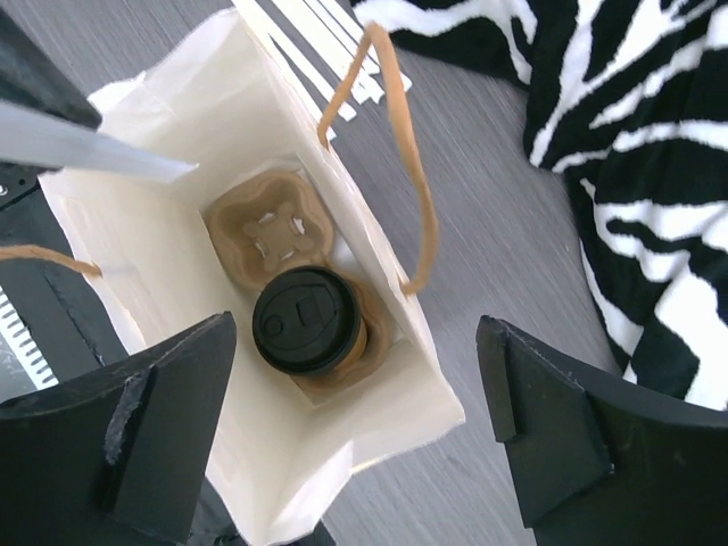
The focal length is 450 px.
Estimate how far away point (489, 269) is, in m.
0.469
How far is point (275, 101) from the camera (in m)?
0.297
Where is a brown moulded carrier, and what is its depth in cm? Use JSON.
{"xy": [273, 232], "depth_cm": 45.8}
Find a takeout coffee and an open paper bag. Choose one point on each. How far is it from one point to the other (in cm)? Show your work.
Takeout coffee: pixel (308, 321), depth ≈ 34.1 cm
Open paper bag: pixel (375, 410), depth ≈ 28.0 cm
Difference in the image plane ≈ 7.0 cm
Depth difference = 34.1 - 28.0 = 6.1 cm
Total distance = √(difference in the image plane² + depth difference²) = √(7.0² + 6.1²) = 9.3 cm
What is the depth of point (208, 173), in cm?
36.0
